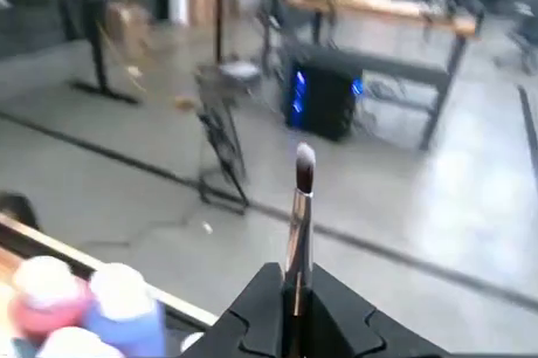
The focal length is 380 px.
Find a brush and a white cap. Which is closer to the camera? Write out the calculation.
Brush: pixel (298, 264), depth ≈ 9.1 cm
White cap: pixel (124, 297), depth ≈ 23.9 cm
Comparison: 9.1 < 23.9
Answer: brush
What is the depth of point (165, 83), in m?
3.441
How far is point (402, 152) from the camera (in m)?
2.700
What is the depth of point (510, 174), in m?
2.562
